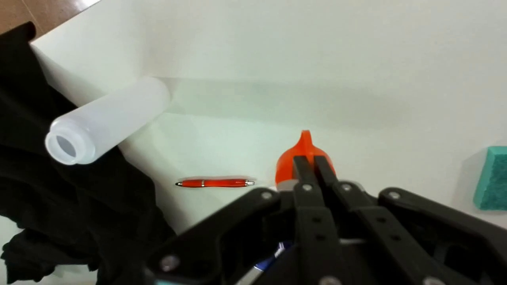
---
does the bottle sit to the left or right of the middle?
left
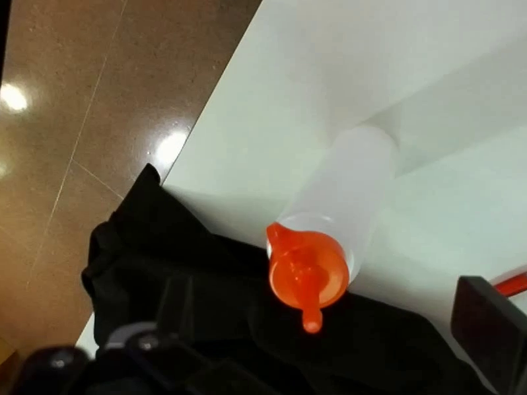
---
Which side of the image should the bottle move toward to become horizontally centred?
left
